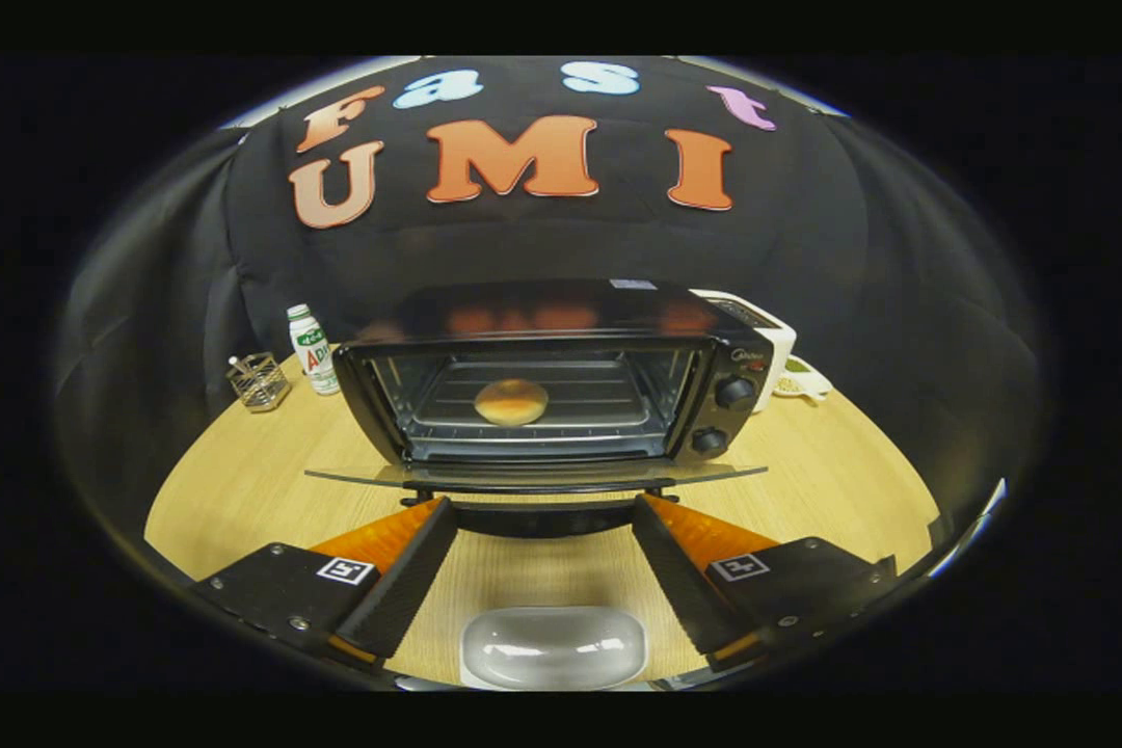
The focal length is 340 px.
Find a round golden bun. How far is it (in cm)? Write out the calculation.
Pixel: (515, 398)
Opposite edges: (475, 406), (547, 399)
Span in pixels = sqrt((547 - 475)^2 + (406 - 399)^2) = 72 px
True span: about 7.6 cm
Depth = focal length * true span / span in pixels = 340 * 7.6 / 72 = 35.9 cm
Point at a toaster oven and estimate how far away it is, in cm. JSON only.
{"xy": [621, 408], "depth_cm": 37.8}
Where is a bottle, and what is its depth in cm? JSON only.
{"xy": [308, 334], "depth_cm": 50.6}
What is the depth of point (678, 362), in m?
0.311
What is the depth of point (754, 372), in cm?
25.9
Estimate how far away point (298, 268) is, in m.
0.843
